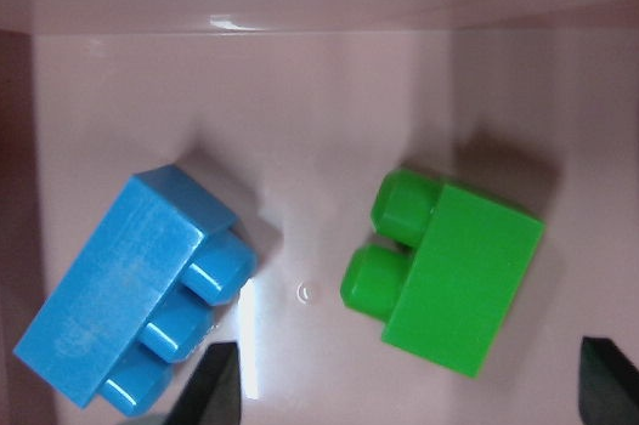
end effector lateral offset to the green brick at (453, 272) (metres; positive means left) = -0.019
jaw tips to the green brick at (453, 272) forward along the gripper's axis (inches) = 1.6
